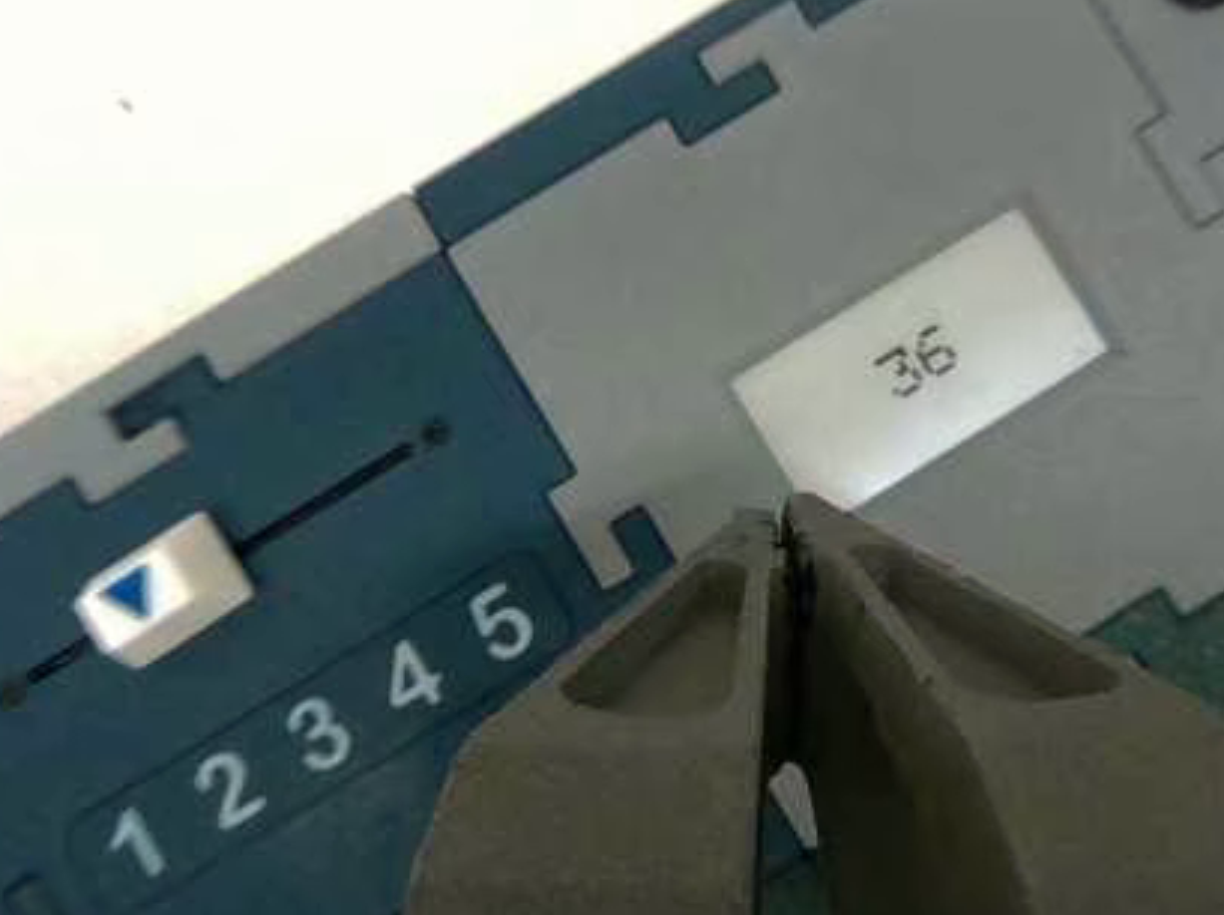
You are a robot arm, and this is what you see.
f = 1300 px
### In the real world, how long is the white label at 974,330 (mm)? No need to be exact. Number only.
48

### With the gripper opened to 46 millimetres, will the white label at 974,330 fit between the fingers?
yep

### How far is the white label at 974,330 from me, looking through this camera (mm)? No need to be exact. Number only.
186

